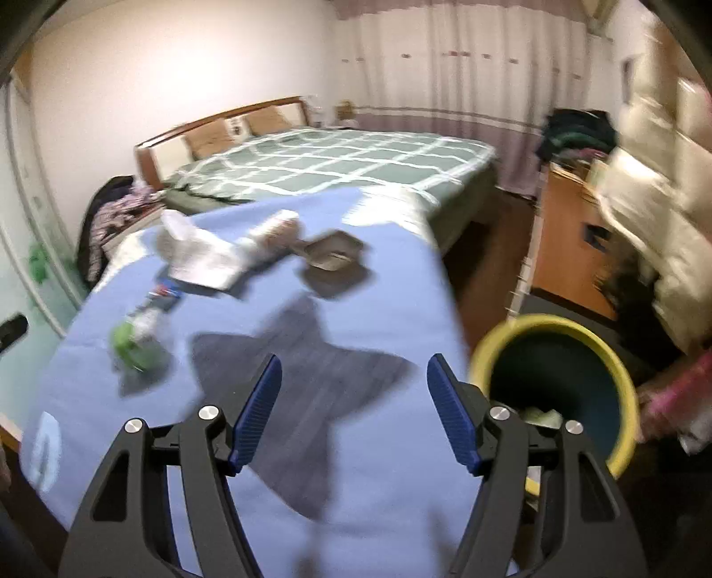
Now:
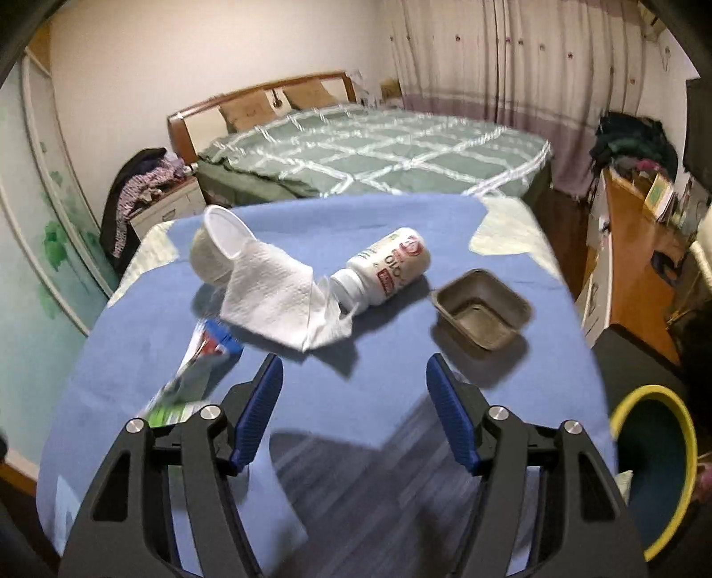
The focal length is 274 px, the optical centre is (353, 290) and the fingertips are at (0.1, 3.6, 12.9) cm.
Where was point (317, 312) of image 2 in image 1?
[230, 267]
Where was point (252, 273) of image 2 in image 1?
[191, 247]
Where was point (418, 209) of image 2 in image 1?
[312, 201]
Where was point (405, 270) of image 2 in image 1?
[286, 236]
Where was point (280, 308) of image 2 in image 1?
[207, 267]
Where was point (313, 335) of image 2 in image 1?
[225, 280]
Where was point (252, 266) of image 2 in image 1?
[192, 242]
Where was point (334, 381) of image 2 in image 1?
[234, 304]
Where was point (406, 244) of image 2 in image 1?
[287, 220]
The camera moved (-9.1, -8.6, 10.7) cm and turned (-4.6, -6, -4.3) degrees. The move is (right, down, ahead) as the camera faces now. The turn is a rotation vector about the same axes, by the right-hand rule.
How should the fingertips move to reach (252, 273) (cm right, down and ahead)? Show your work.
Match in image 1: (191, 247)
Lens distortion: too large to triangulate
Depth ≈ 23.6 cm
Right of the camera ≈ -9.2 cm
Down from the camera ≈ -1.6 cm
From the fingertips = (right, down, depth) - fingertips = (-9.2, -1.6, 23.6) - (0.1, 3.6, 12.9) = (-9.3, -5.2, 10.7) cm
Between the fingers? no
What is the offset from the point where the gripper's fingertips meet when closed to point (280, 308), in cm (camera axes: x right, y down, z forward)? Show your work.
Match in image 1: (207, 267)
Lens distortion: too large to triangulate
Depth ≈ 23.1 cm
Right of the camera ≈ -6.3 cm
Down from the camera ≈ 1.6 cm
From the fingertips = (right, down, depth) - fingertips = (-6.3, 1.6, 23.1) - (0.1, 3.6, 12.9) = (-6.4, -2.0, 10.2) cm
Between the fingers? no
